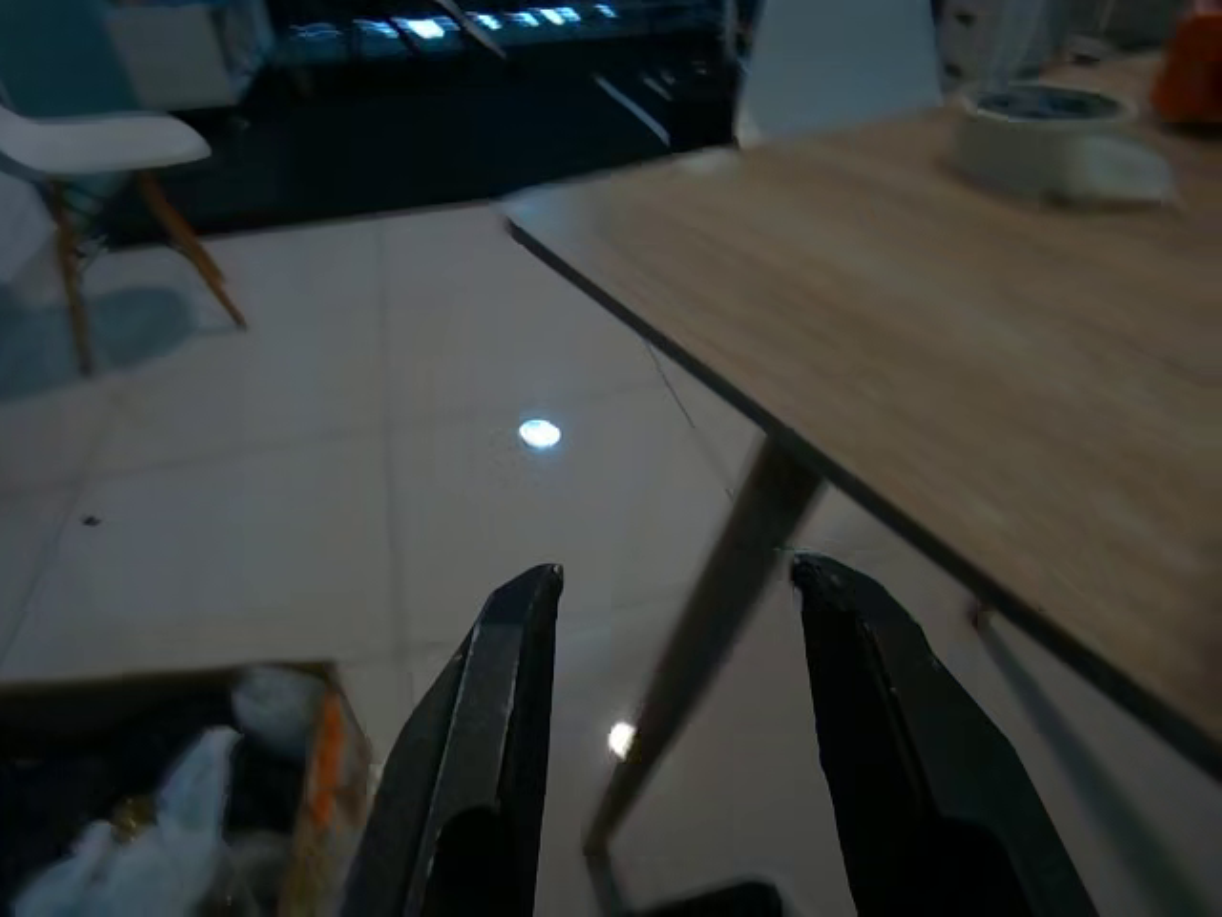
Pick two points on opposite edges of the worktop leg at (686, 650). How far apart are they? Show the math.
Physical size ~ 3.6 cm
Endpoints: (669, 642), (717, 666)
Apparent size = sqrt((717 - 669)**2 + (666 - 642)**2) = 54 px
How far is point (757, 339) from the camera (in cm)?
27.5
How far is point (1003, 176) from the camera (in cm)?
39.4
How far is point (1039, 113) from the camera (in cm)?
39.2
